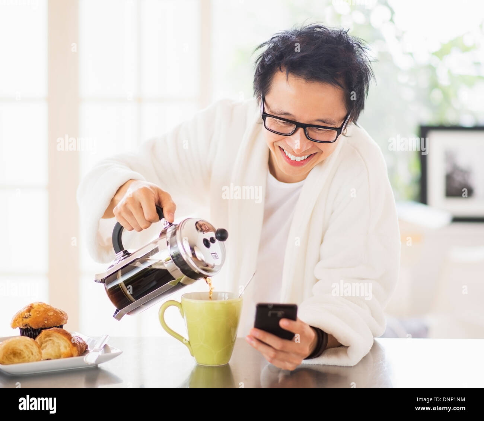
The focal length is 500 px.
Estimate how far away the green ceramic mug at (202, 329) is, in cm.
94.4
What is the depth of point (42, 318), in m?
0.969
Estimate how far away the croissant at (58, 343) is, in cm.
92.8
